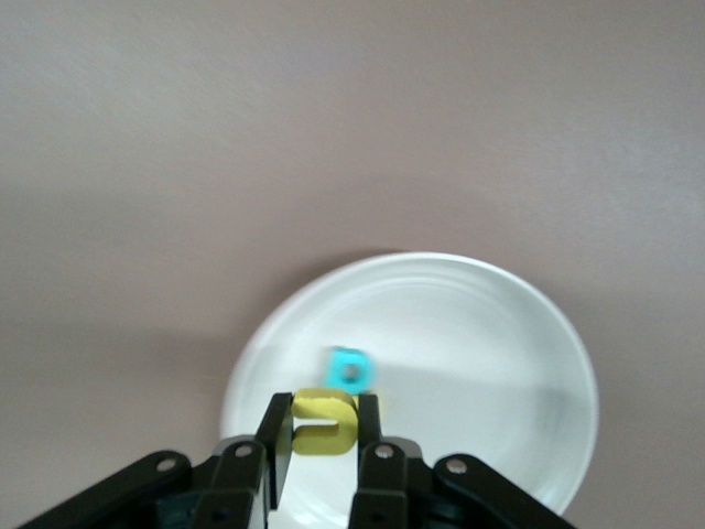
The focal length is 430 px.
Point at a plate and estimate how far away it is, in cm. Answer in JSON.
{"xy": [483, 369], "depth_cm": 24.1}
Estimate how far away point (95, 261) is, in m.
0.223
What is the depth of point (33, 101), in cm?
20.7
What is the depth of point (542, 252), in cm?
23.7
